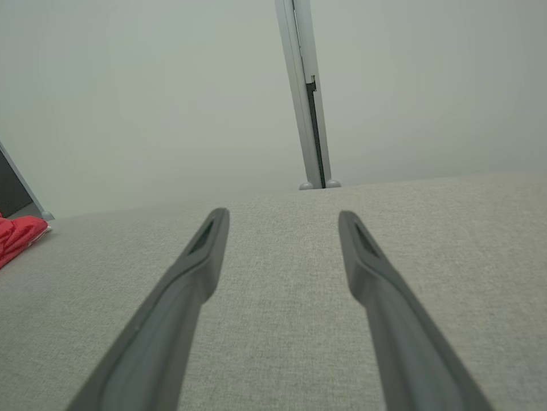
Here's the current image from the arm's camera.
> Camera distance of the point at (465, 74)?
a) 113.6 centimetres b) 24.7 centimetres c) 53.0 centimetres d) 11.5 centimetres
c
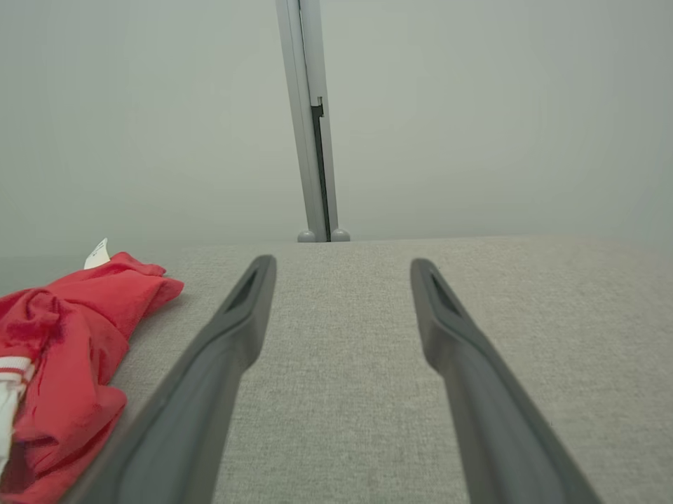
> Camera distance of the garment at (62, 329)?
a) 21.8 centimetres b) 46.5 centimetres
a
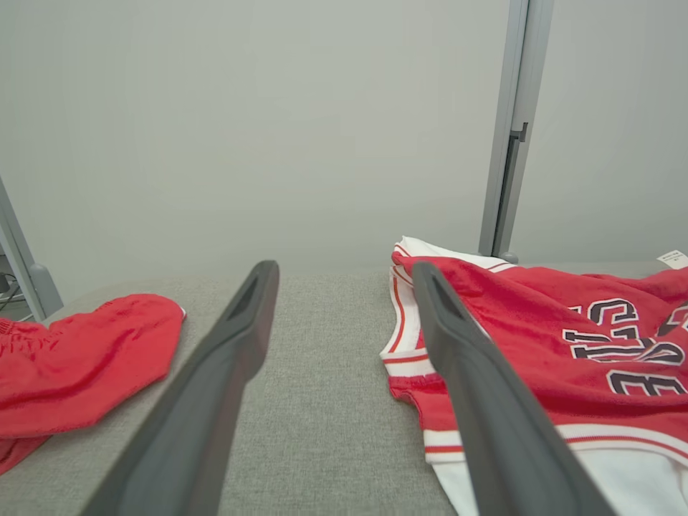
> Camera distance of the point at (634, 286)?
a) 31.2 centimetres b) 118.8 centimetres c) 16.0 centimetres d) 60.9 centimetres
a
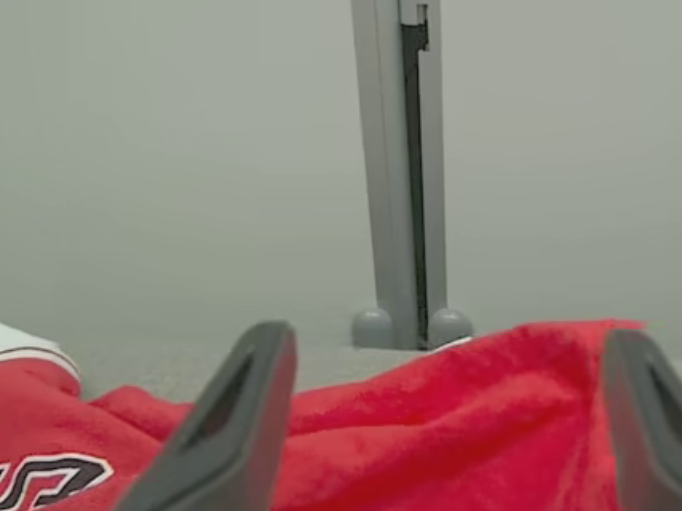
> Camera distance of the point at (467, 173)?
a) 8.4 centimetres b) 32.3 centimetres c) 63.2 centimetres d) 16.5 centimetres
c
